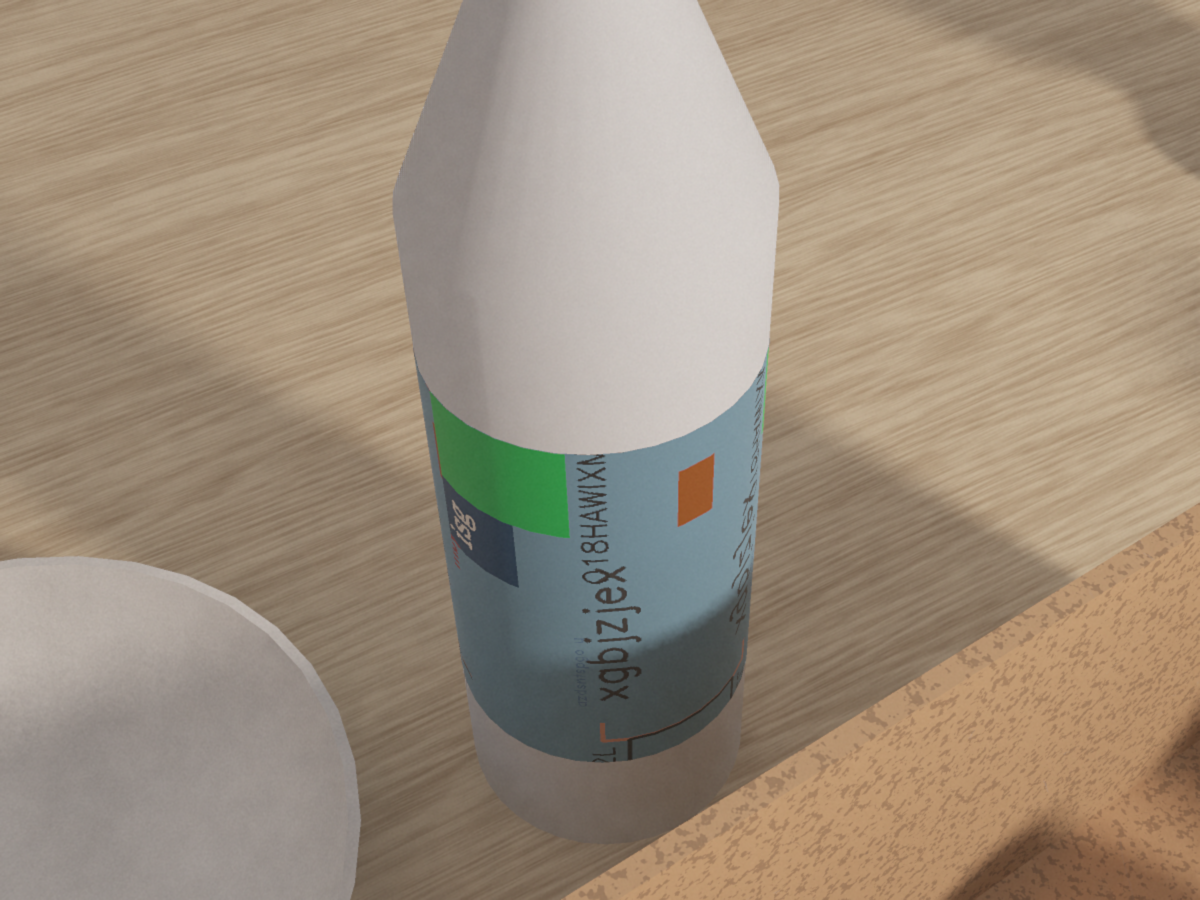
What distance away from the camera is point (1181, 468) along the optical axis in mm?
492

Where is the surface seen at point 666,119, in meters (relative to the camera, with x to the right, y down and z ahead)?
(0.012, -0.057, 0.260)

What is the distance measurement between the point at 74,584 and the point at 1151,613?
0.930ft

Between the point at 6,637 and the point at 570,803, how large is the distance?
168mm

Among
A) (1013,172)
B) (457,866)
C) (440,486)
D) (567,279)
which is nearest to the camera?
(567,279)

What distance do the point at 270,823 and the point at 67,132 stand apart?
37.5cm

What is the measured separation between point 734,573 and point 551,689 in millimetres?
51

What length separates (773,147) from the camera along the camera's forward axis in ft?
2.049

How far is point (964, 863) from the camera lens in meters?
0.362

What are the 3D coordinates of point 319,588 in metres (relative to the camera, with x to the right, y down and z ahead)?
(-0.087, 0.043, 0.466)

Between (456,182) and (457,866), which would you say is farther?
(457,866)

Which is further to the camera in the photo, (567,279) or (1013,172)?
(1013,172)

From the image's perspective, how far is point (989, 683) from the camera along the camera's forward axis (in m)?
0.300

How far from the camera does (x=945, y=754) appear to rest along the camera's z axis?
0.310 metres

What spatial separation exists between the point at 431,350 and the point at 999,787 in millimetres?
164

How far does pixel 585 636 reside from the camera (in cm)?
33.7

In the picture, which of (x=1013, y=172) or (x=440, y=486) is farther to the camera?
(x=1013, y=172)

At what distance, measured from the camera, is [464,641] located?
0.373 m

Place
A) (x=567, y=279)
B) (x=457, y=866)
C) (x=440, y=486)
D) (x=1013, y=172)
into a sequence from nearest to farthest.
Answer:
(x=567, y=279) → (x=440, y=486) → (x=457, y=866) → (x=1013, y=172)

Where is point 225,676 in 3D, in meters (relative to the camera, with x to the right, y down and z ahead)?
(-0.103, 0.062, 0.412)

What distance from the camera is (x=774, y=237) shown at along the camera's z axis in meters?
0.292

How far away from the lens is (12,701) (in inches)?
16.62

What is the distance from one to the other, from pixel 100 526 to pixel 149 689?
86 millimetres
